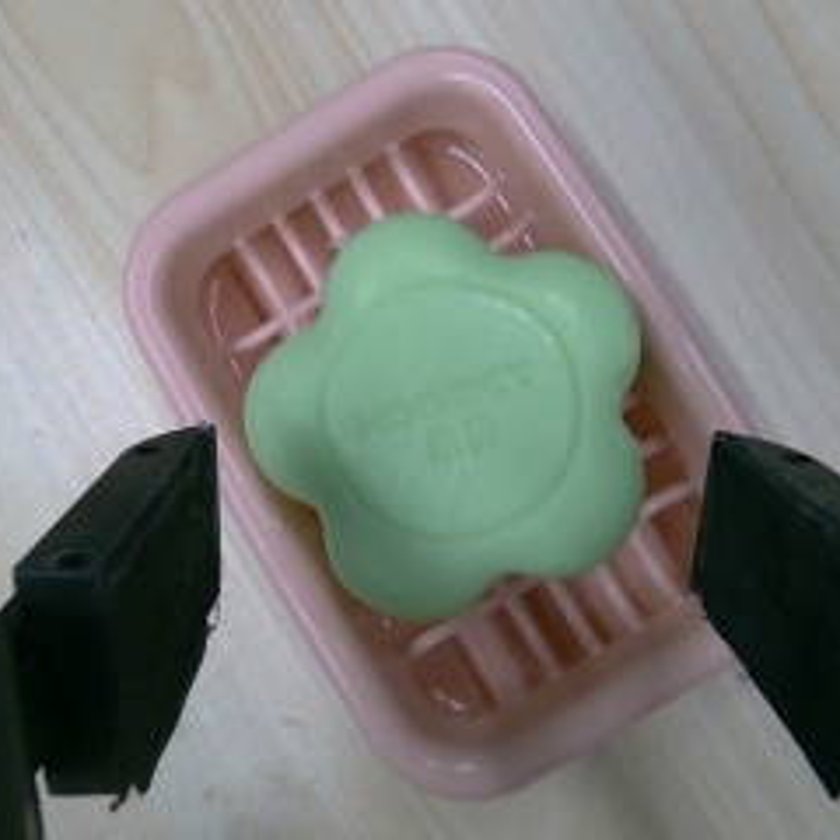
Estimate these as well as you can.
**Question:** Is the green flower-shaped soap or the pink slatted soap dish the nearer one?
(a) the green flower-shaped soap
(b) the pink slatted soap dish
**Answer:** a

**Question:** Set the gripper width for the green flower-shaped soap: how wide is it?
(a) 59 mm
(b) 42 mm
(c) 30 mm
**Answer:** a

